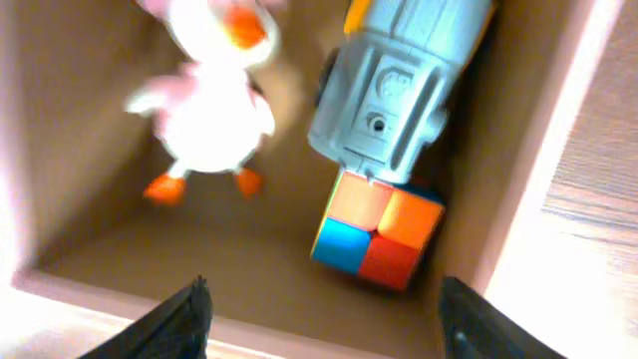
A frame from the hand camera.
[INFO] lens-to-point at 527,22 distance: 11 cm.
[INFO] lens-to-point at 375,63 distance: 12 cm.
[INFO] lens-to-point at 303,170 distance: 20 cm.
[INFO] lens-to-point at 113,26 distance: 16 cm.
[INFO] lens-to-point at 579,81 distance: 8 cm.
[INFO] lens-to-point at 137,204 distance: 21 cm.
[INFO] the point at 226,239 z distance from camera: 20 cm.
